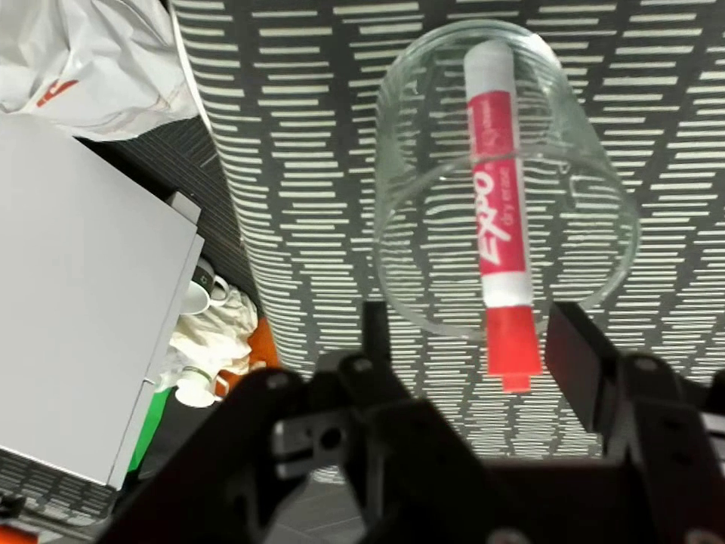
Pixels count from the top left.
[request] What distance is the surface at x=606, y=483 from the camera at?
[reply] The camera is 9.1 cm from the surface at x=606, y=483.
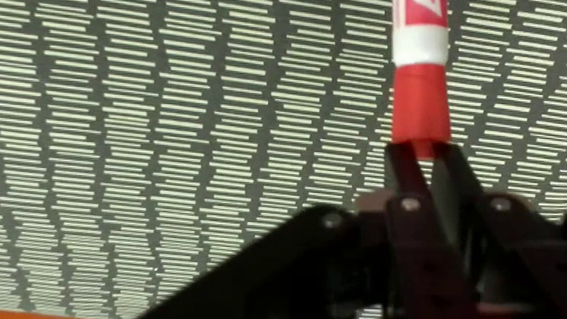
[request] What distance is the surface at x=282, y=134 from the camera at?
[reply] The camera is 36.9 cm from the surface at x=282, y=134.
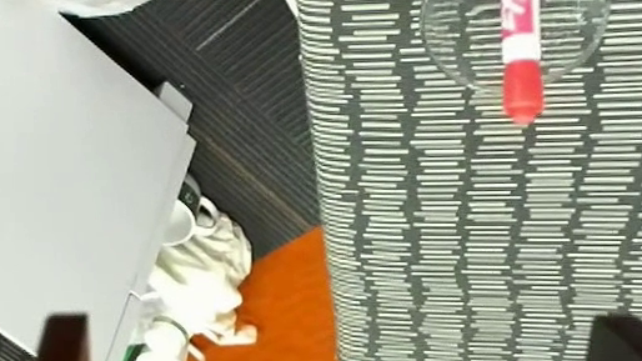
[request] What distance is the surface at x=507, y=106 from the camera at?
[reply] The camera is 46.4 cm from the surface at x=507, y=106.
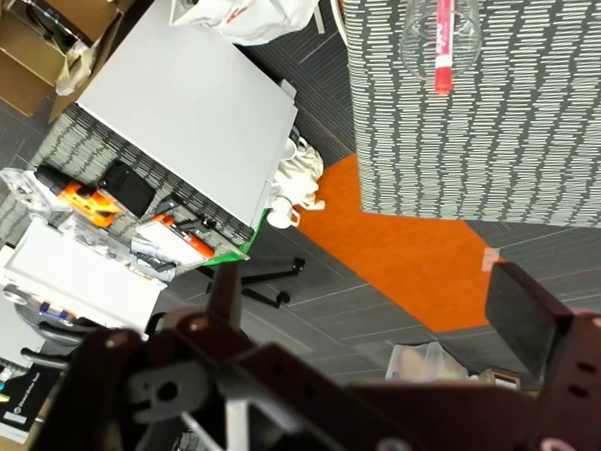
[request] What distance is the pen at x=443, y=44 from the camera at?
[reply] The camera is 52.1 cm from the pen at x=443, y=44.
